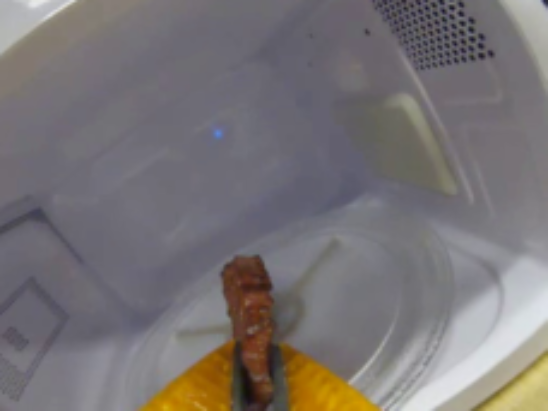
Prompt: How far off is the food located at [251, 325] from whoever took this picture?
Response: Approximately 13.9 cm

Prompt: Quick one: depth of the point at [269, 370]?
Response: Approximately 11.9 cm

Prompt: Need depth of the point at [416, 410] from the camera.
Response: Approximately 10.5 cm

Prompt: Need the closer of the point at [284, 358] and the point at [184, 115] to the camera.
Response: The point at [284, 358]

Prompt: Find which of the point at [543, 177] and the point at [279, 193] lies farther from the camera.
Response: The point at [279, 193]

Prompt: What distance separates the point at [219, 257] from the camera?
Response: Approximately 32.2 cm

